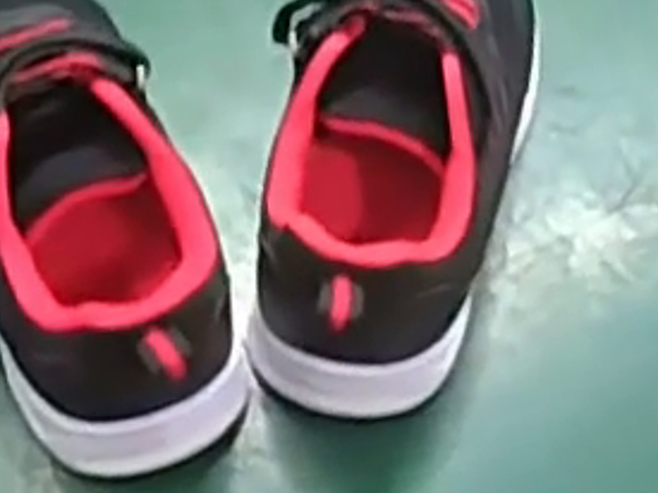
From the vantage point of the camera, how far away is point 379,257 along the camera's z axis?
0.391 m

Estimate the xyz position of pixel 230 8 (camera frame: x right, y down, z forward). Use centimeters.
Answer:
(-3.8, -9.1, 53.6)

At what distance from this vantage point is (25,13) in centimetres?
47.1

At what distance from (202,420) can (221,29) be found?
161mm

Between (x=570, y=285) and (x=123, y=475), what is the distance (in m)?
0.158

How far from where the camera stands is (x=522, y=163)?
1.642 feet

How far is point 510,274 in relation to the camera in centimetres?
47.6

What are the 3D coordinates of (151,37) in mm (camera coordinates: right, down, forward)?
(-66, -78, 526)

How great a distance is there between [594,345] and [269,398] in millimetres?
108

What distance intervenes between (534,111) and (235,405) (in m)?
0.155

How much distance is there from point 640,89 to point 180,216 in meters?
0.188

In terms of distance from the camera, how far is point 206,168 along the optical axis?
51.3 cm

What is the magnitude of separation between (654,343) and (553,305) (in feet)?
0.116

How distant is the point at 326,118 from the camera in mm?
438

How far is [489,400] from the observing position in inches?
17.98

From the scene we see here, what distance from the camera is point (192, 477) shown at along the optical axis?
0.441 metres

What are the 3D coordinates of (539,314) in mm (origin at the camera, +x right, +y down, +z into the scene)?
(70, 23, 469)

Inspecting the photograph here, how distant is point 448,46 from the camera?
42.0cm
